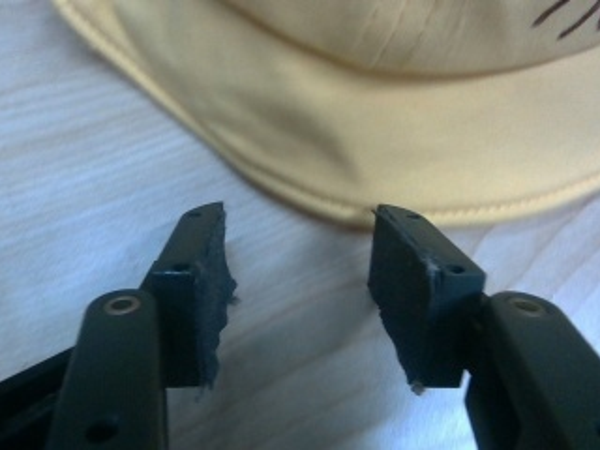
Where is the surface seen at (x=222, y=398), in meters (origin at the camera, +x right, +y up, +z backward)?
(-0.019, -0.043, -0.099)

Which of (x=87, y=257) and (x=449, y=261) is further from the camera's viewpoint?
(x=87, y=257)

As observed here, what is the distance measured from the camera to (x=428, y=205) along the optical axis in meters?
0.103

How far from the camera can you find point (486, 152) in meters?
0.115

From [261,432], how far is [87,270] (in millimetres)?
62

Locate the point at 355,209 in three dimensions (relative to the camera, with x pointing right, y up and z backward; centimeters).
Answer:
(1.5, 0.4, -11.2)

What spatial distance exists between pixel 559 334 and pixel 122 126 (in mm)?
118

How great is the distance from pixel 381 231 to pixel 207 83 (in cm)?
6.1

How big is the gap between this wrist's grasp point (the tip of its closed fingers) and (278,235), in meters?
0.007

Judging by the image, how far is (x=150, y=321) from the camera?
0.065 metres

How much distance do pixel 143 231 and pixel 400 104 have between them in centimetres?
7.6

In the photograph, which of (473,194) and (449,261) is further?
(473,194)

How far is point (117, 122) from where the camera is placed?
0.120 meters

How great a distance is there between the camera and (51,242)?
0.106m

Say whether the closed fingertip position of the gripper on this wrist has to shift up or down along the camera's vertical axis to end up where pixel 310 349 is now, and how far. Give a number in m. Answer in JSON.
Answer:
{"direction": "down", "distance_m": 0.026}

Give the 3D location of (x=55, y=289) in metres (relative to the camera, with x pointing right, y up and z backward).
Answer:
(-0.065, -0.017, -0.102)

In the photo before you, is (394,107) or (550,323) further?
(394,107)

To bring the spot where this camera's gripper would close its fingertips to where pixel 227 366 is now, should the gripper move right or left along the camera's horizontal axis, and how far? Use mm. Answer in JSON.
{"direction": "left", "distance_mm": 18}

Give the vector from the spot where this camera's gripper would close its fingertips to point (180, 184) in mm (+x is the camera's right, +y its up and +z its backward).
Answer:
(-34, 18, -2)

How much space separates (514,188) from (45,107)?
0.141 metres

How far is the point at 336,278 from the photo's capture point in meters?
0.112

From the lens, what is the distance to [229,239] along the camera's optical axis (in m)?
0.112

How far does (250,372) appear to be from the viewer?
0.333ft

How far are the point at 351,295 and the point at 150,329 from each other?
6.1cm

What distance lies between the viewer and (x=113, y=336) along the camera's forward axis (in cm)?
6.1
